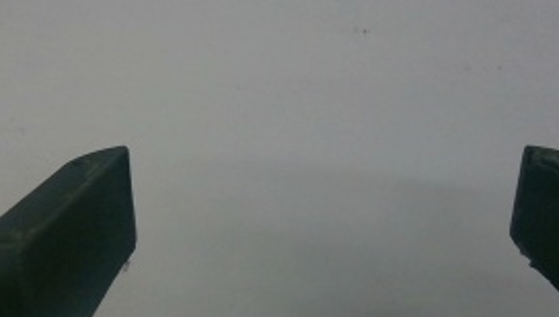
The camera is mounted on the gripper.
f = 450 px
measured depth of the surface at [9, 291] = 2.4in
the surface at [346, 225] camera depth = 6.0in
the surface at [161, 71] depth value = 8.3in
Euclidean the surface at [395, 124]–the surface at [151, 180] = 3.8in
